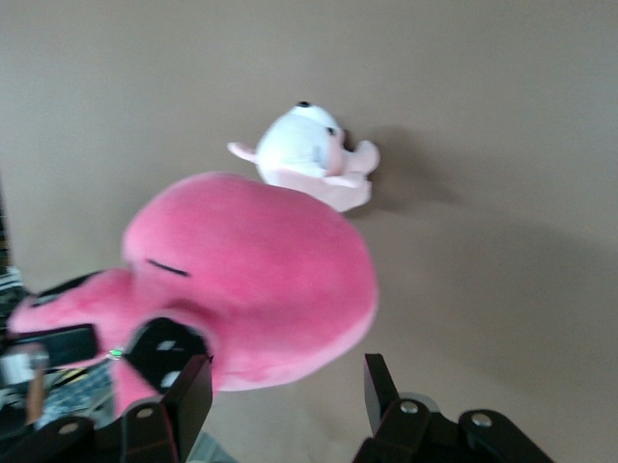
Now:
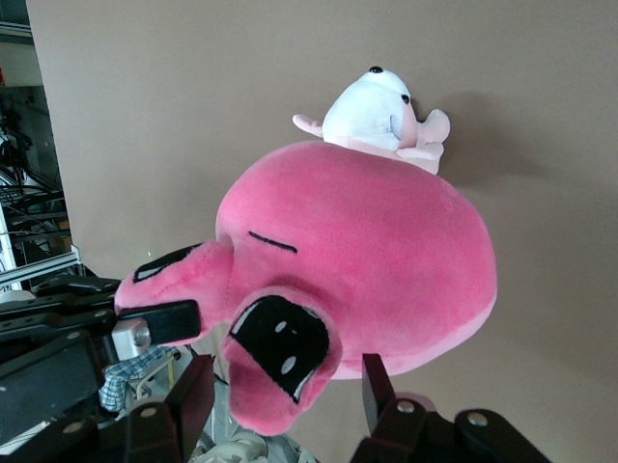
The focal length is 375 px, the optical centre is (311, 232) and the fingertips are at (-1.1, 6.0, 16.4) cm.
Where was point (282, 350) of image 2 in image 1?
[164, 366]
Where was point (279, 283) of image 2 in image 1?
[172, 305]
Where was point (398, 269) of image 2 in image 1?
[278, 289]
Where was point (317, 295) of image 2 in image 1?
[205, 315]
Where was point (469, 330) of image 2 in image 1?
[350, 339]
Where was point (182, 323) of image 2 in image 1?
[80, 346]
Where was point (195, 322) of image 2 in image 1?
[93, 345]
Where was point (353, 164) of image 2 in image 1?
[247, 195]
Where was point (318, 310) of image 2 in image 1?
[201, 328]
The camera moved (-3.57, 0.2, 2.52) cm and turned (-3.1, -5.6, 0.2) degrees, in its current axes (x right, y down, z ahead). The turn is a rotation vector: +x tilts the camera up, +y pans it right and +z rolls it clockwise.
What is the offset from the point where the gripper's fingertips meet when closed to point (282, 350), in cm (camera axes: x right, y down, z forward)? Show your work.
Match in image 1: (164, 366)
Lens distortion: small
Without the rotation = (164, 366) rotated by (3.1, 5.6, -0.2) degrees = (207, 340)
Parallax in x = 207 - 282 = -75 px
Pixels from centre = 207 - 311 = -104 px
Depth = (focal length × move right - pixels from centre × move ahead) / parallax = (375 × (-3.57) - (-104) × 2.52) / (-75) = (-1338.75 - (-262.08)) / (-75) = -1076.67 / (-75) = 14.4 cm
Right of the camera = (x - centre x) × depth / focal length = (282 - 311) × 14.4 / 375 = -1.1 cm
Down from the camera = (y - centre y) × depth / focal length = (350 - 232) × 14.4 / 375 = 4.5 cm
From the fingertips = (right, down, depth) - fingertips = (-1.1, 4.5, 14.4) - (-1.1, 6.0, 16.4) = (0.0, -1.5, -2.0) cm
Between the fingers? maybe
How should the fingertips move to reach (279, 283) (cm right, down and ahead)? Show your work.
Match in image 1: (172, 305)
Lens distortion: small
Without the rotation = (172, 305) rotated by (3.1, 5.6, -0.2) degrees = (214, 283)
Parallax in x = 214 - 279 = -65 px
Pixels from centre = 214 - 311 = -97 px
Depth = (focal length × move right - pixels from centre × move ahead) / parallax = (375 × (-3.57) - (-97) × 2.52) / (-65) = (-1338.75 - (-244.44)) / (-65) = -1094.31 / (-65) = 16.8 cm
Right of the camera = (x - centre x) × depth / focal length = (279 - 311) × 16.8 / 375 = -1.4 cm
Down from the camera = (y - centre y) × depth / focal length = (283 - 232) × 16.8 / 375 = 2.3 cm
From the fingertips = (right, down, depth) - fingertips = (-1.4, 2.3, 16.8) - (-1.1, 6.0, 16.4) = (-0.3, -3.7, 0.4) cm
Between the fingers? no
